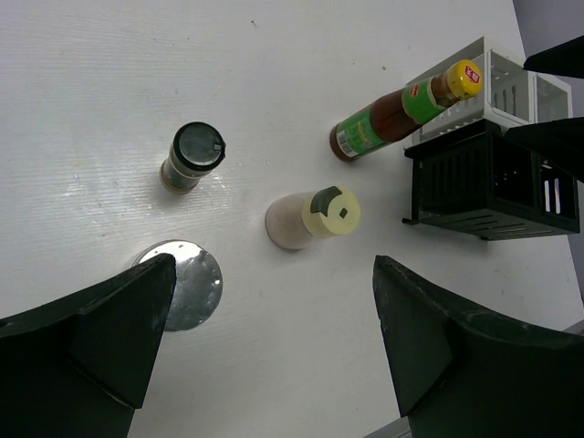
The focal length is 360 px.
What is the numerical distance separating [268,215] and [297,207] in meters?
0.058

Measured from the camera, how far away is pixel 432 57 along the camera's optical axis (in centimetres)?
58.2

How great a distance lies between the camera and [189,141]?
282 mm

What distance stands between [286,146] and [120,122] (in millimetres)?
186

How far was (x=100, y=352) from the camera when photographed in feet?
0.299

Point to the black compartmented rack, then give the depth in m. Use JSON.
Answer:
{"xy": [493, 187], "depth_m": 0.398}

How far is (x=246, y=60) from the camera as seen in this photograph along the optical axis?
1.415 feet

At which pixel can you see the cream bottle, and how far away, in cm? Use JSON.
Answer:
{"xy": [315, 217], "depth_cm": 33.2}

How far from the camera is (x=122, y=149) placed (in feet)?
1.174

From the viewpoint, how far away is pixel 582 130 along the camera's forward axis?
269mm

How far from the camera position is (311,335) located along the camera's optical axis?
1.390ft

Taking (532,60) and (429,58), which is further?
(429,58)

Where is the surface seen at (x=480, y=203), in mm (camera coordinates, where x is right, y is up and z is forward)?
(221, 21, 403)

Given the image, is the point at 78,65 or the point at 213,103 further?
the point at 213,103

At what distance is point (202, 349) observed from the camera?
36.7 centimetres

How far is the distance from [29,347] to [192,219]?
31.9 cm

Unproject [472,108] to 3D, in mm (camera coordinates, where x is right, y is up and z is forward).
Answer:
(229, 140, 435)

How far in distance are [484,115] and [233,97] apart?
0.294m

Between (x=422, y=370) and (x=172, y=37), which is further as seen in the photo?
(x=172, y=37)
